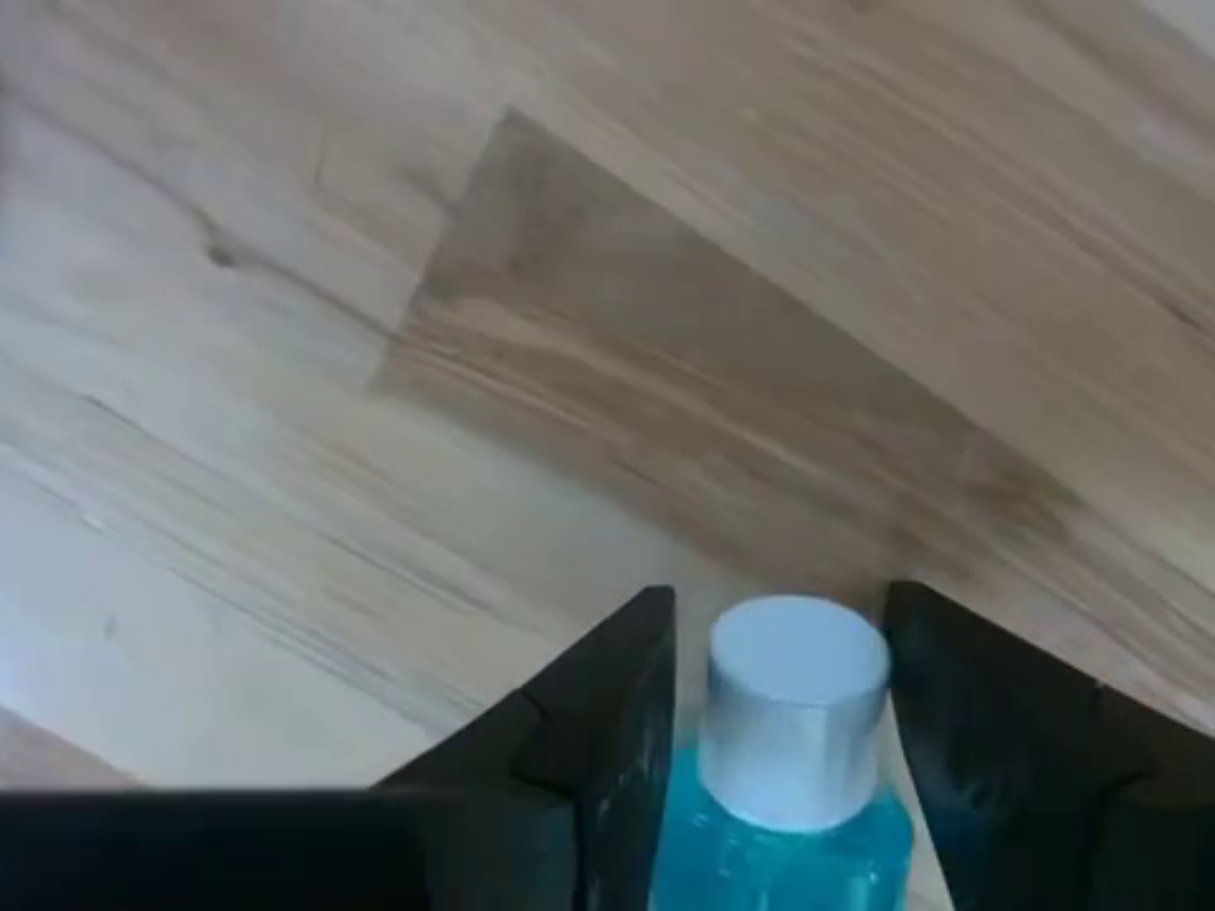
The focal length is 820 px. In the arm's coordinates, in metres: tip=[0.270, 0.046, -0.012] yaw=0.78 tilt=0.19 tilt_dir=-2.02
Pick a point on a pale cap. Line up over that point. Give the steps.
Pale cap: pixel (791, 722)
Going straight down, the gripper lands at: (789, 606)
Offset right in the image ~ 0.001 m
Offset up in the image ~ -0.004 m
Image right, in the arm's axes = (cos(yaw), sin(yaw)) = (cos(0.78), sin(0.78)) = (0.711, 0.703)
Image up, in the arm's axes = (-sin(yaw), cos(yaw)) = (-0.703, 0.711)
Move = offset right * image right + offset up * image up = 0.001 * (0.711, 0.703) + (-0.004) * (-0.703, 0.711) = (0.004, -0.002) m
Goal = tip + move = (0.270, 0.046) + (0.004, -0.002) = (0.274, 0.044) m
Length of the move = sqrt(0.004**2 + (-0.002)**2) = 0.004 m
Lined up before the move (within 0.02 m)? 0.004 < 0.02, so yes
